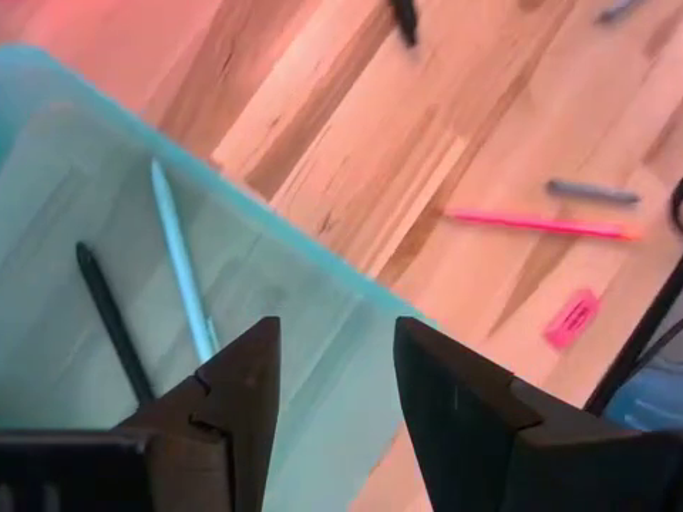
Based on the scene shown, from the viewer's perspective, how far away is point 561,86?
0.343 m

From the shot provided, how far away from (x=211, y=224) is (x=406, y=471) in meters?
0.232

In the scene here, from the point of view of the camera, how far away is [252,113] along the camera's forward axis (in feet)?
0.878

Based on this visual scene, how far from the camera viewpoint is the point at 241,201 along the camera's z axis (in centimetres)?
27.2

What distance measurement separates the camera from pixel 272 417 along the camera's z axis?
0.093m

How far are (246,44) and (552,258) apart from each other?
26.8 centimetres

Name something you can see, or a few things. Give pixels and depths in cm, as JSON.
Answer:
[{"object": "dark pen", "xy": [111, 320], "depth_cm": 24.9}, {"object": "pale pen", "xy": [179, 259], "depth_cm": 26.0}]

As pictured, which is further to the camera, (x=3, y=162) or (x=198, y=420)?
(x=3, y=162)

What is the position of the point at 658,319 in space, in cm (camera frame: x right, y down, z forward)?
(26.9, 5.4, 41.4)

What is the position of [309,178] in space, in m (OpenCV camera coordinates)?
(-0.020, -0.048, 0.286)

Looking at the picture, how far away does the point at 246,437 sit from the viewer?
0.065 meters

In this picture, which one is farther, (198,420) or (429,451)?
(429,451)

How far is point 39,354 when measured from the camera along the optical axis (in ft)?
0.795

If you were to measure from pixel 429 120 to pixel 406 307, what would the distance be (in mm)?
127

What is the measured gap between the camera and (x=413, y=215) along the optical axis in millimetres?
316

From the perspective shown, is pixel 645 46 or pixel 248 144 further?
pixel 645 46

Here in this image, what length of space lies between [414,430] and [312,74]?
0.235 m

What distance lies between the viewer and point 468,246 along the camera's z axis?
0.335 m
